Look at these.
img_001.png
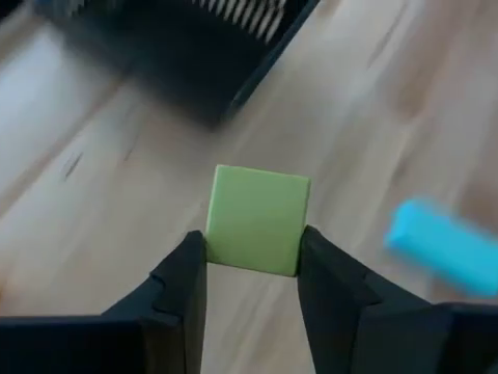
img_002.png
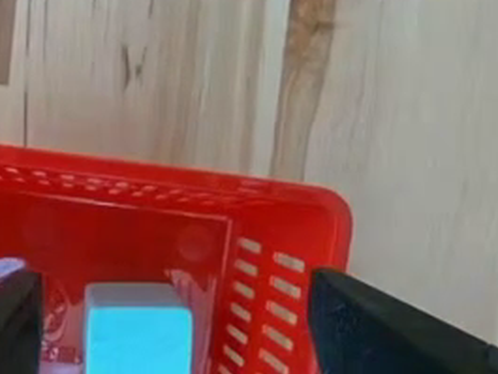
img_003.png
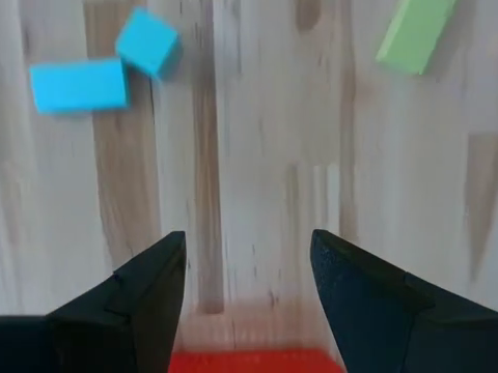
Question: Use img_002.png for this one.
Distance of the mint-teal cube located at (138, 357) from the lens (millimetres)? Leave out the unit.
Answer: 165

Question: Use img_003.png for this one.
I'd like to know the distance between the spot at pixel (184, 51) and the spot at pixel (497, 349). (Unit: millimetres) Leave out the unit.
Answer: 230

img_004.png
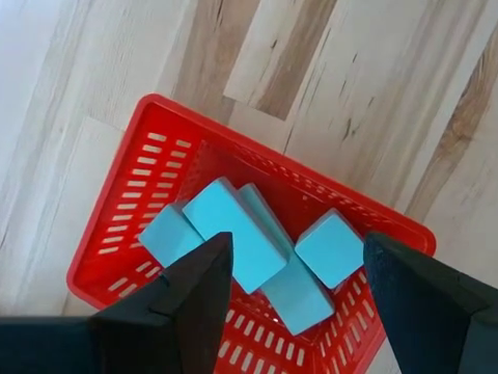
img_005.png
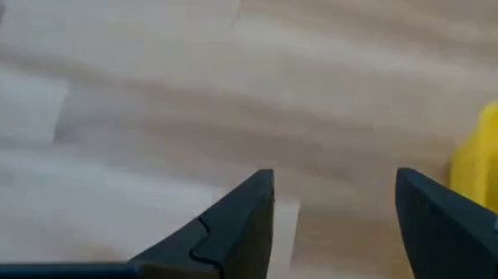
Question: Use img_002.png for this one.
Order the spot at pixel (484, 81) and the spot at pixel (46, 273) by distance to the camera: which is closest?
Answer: spot at pixel (46, 273)

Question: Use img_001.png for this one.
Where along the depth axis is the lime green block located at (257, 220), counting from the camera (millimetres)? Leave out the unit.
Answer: 98

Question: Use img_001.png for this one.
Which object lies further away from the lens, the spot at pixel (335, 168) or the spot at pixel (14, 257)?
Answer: spot at pixel (335, 168)

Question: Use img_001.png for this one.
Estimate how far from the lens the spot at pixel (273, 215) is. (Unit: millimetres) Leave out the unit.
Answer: 99

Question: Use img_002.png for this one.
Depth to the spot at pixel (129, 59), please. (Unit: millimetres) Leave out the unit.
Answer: 193

